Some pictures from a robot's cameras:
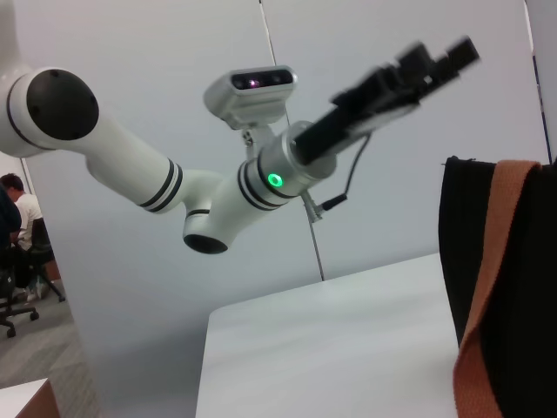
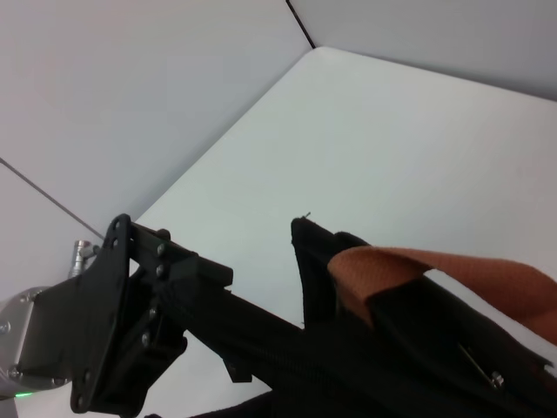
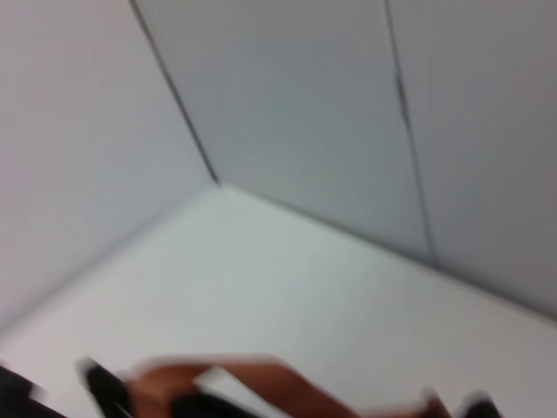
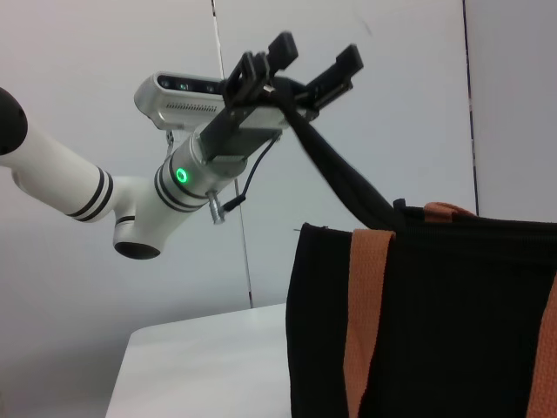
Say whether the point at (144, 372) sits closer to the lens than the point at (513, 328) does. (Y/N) N.
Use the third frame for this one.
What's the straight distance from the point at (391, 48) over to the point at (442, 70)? Taking depth into account, the point at (391, 48) and the point at (442, 70) are 4.6 cm apart.
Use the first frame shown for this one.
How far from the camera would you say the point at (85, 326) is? The point at (85, 326) is at a depth of 82.9 cm.
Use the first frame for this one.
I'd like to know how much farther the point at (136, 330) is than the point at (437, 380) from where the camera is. The additional distance from the camera to the point at (136, 330), beyond the point at (437, 380), is 37.8 cm.
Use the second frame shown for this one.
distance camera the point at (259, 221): As far as I can tell, the point at (259, 221) is 57.8 cm from the camera.
